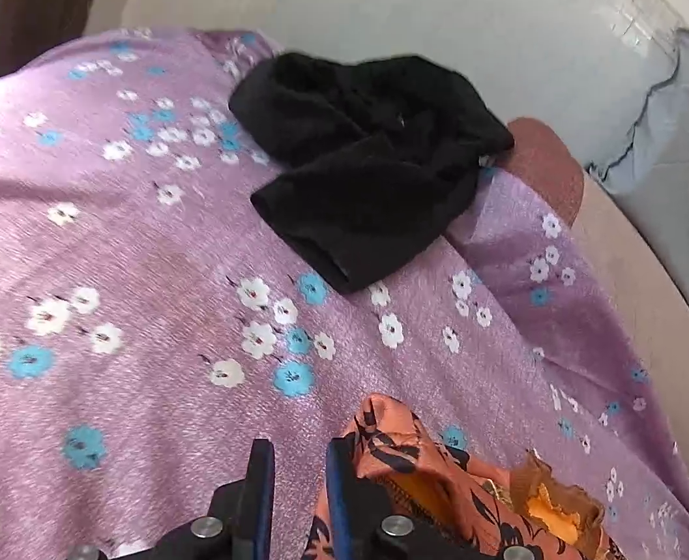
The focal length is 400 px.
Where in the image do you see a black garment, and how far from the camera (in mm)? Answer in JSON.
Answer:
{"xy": [363, 160], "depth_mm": 328}

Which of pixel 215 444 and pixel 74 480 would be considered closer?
pixel 74 480

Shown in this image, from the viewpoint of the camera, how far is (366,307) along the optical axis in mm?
311

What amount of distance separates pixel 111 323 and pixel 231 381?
0.07 metres

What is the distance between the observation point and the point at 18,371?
14.0cm

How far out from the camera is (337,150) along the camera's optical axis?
12.83 inches

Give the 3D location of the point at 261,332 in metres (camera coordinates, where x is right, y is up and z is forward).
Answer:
(-0.051, -0.032, 0.241)

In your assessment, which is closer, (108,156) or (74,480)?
(74,480)

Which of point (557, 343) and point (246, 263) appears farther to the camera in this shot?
point (557, 343)

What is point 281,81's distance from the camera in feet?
1.03

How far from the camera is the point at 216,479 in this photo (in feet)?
0.54

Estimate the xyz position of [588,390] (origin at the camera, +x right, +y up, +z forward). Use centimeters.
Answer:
(32.0, -12.5, 43.4)

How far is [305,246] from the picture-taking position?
309mm

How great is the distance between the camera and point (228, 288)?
24.8 cm

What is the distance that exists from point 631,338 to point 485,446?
0.926 ft

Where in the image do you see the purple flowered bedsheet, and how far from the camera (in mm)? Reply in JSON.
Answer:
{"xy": [4, 265], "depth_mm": 170}

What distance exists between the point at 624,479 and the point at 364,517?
509 millimetres

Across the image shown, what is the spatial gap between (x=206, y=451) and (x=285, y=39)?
719 millimetres

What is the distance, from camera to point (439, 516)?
167 millimetres
